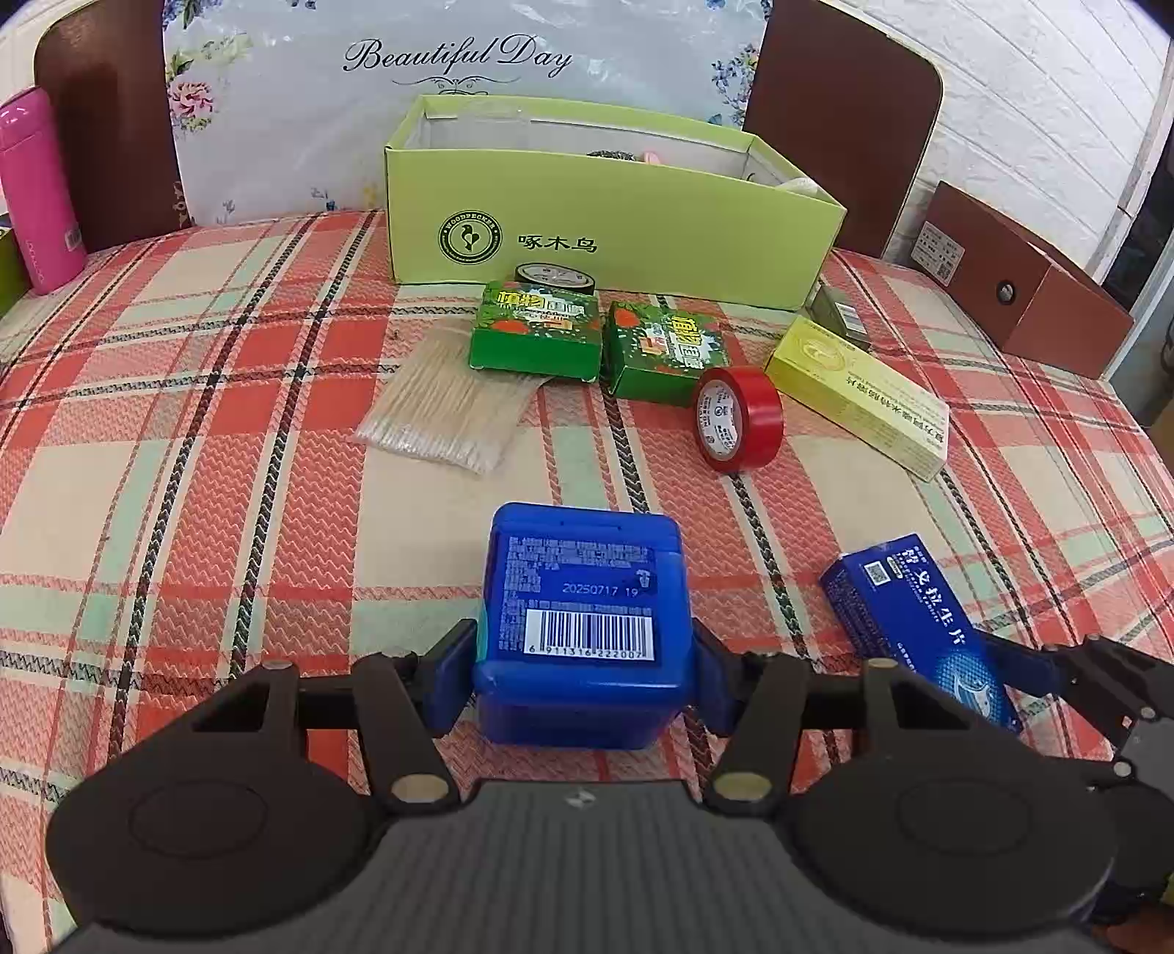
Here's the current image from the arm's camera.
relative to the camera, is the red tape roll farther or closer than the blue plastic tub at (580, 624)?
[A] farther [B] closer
[A] farther
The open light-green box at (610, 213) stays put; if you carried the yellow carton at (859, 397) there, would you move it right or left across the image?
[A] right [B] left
[B] left
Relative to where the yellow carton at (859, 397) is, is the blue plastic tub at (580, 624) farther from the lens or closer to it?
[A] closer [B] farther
[A] closer
